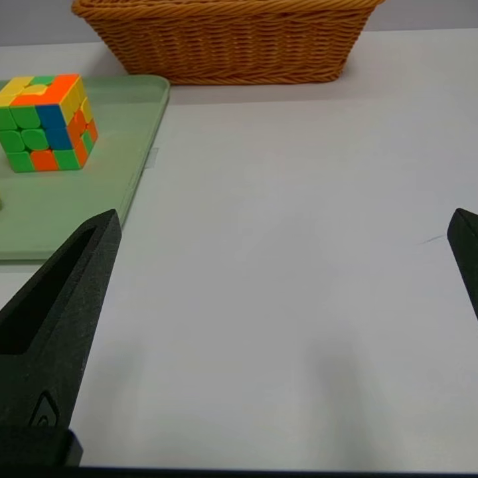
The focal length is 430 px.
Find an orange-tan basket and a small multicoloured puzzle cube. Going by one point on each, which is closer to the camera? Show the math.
Orange-tan basket: at (199, 42), depth ≈ 41.3 cm
Small multicoloured puzzle cube: at (37, 111), depth ≈ 30.2 cm
Compare the depths: 30.2 < 41.3
Closer to the camera: small multicoloured puzzle cube
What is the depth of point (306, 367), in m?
0.203
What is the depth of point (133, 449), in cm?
17.8
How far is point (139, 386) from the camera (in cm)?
20.0
